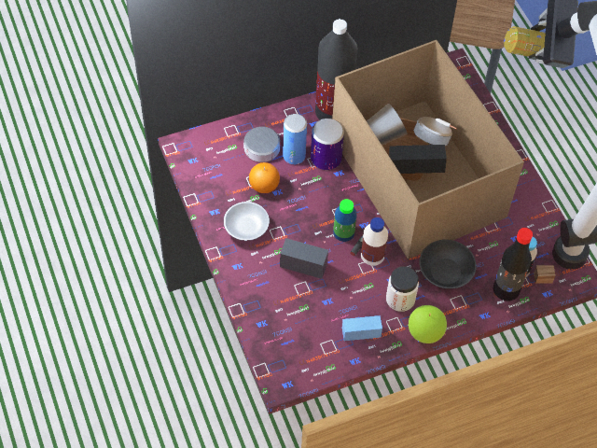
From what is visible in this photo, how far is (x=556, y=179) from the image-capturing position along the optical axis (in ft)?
12.843

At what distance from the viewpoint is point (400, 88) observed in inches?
112.45

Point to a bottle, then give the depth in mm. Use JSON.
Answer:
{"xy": [374, 242], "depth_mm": 2620}

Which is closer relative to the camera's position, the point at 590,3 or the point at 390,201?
the point at 590,3

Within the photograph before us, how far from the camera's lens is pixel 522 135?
157.75 inches

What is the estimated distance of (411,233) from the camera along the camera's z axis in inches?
103.41

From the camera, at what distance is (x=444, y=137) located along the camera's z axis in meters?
2.754

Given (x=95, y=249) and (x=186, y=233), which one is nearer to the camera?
(x=186, y=233)

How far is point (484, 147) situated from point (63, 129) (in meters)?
1.728

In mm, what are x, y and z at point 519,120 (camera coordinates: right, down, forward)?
(738, -345, 4040)

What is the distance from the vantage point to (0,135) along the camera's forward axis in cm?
395.9

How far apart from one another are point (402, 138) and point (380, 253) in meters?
0.356

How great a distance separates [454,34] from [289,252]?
1269mm

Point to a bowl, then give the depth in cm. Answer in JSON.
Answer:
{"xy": [448, 264], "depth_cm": 270.2}

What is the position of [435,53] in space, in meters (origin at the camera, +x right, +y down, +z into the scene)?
(0.316, -0.394, 2.795)

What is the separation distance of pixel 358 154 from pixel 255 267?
35.2 centimetres

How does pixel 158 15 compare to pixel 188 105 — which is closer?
pixel 158 15

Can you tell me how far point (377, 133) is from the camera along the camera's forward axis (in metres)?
2.749

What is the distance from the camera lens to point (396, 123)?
2744 mm
